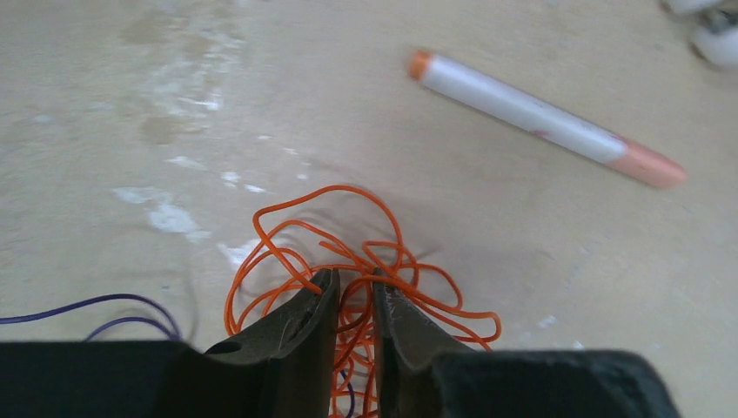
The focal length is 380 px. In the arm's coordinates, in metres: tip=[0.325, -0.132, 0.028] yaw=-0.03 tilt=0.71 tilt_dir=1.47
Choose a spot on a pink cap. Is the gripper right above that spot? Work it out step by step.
Pink cap: at (648, 164)
Going straight down, the gripper lands at: (354, 266)
Gap right in the picture ≈ 0.120 m
Gap up in the picture ≈ 0.045 m
Picture right, in the arm's axes = (cos(yaw), sin(yaw)) = (cos(-0.03), sin(-0.03)) = (1.000, -0.030)
Picture up, in the arm's axes = (-sin(yaw), cos(yaw)) = (0.030, 1.000)
Move = gap right * picture right + gap up * picture up = 0.120 * (1.000, -0.030) + 0.045 * (0.030, 1.000) = (0.121, 0.041) m
Target = tip + move = (0.325, -0.132) + (0.121, 0.041) = (0.446, -0.091) m
Distance to move = sqrt(0.121^2 + 0.041^2) = 0.128 m
Lined up (within 0.02 m)? 0.128 >= 0.02, so no
